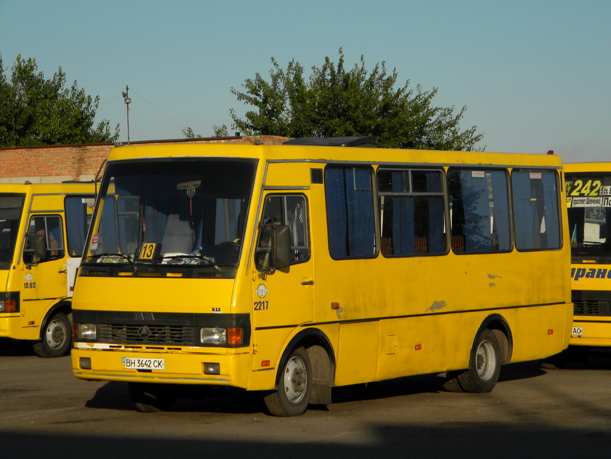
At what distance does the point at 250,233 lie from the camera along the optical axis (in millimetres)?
9414

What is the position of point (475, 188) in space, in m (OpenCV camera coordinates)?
(2.18, -0.53, 12.66)

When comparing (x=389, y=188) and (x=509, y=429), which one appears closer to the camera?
(x=509, y=429)

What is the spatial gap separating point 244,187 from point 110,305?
1726mm

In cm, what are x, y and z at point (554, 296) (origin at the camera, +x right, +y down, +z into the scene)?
(342, 92, 1357)

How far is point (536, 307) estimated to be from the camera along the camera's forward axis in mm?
13258

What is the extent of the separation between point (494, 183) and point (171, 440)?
20.4 ft

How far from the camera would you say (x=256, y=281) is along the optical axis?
9375mm

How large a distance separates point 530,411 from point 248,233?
149 inches

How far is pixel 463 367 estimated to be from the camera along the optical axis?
12.2 metres

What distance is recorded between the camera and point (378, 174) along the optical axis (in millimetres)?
11164

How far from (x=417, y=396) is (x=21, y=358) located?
8274 millimetres

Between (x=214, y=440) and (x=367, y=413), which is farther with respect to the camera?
(x=367, y=413)

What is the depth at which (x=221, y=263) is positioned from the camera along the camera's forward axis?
30.5ft

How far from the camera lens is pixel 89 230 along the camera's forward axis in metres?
10.1

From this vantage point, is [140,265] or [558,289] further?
[558,289]

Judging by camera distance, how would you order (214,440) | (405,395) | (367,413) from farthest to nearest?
(405,395) → (367,413) → (214,440)

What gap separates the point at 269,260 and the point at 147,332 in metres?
1.35

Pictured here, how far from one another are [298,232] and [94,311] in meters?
2.17

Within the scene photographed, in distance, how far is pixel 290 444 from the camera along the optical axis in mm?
8297

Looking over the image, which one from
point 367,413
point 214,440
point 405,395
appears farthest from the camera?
point 405,395

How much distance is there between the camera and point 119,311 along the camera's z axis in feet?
31.2

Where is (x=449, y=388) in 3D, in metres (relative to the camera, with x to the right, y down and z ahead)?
(1.85, 2.04, 12.74)
